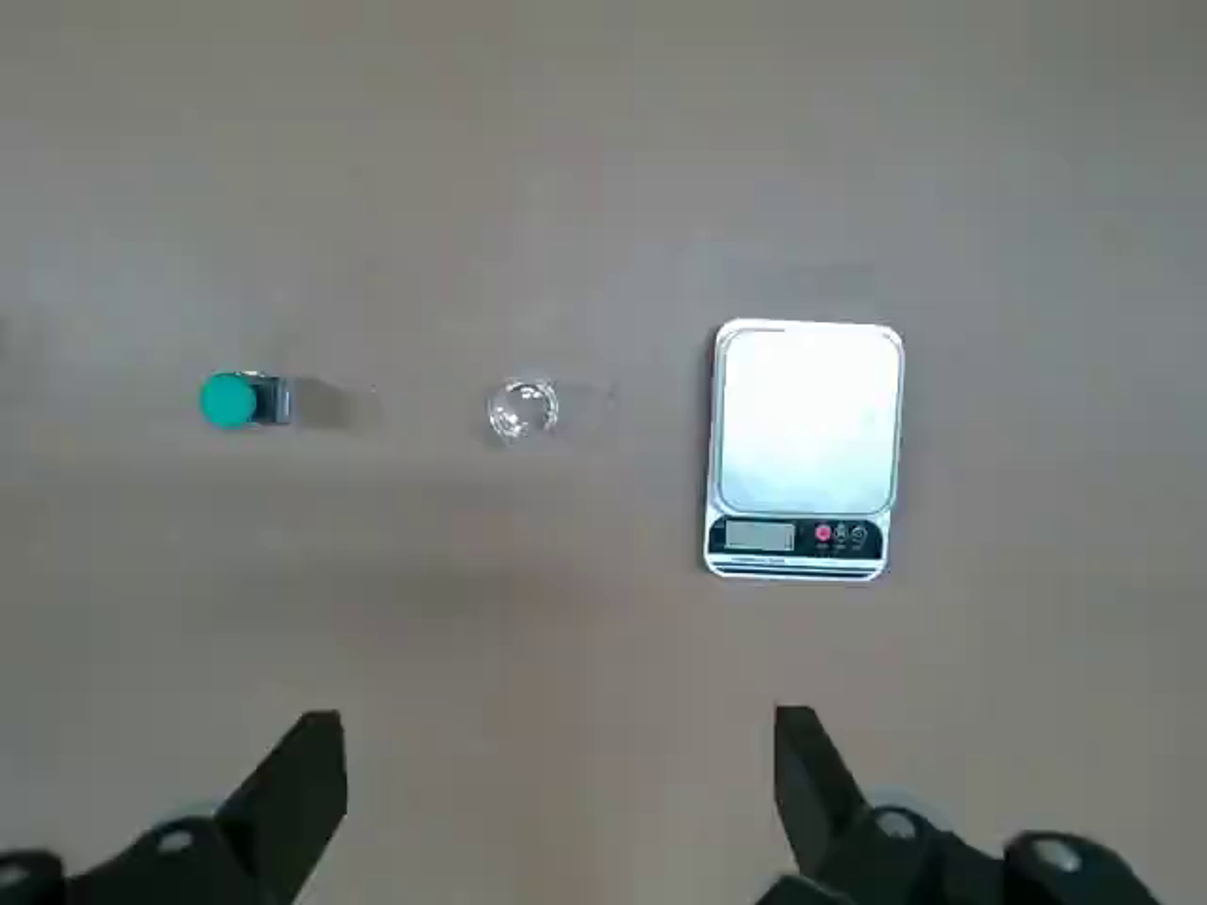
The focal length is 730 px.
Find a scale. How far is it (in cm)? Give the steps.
Location: (806, 394)
Edge pixels: (795, 580), (811, 322)
Size in pixels = sqrt((811 - 795)^2 + (580 - 322)^2) = 258 px
Actual size ≈ 20.2 cm
Depth = focal length * actual size / size in pixels = 730 * 20.2 / 258 = 57.2 cm
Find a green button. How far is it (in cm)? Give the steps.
Location: (229, 396)
Edge pixels: (200, 401), (255, 401)
Size in pixels = 255 - 200 = 55 px
Actual size ≈ 3.8 cm
Depth = focal length * actual size / size in pixels = 730 * 3.8 / 55 = 50.4 cm
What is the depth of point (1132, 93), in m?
0.566
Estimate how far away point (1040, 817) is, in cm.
62.2
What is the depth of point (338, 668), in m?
0.601
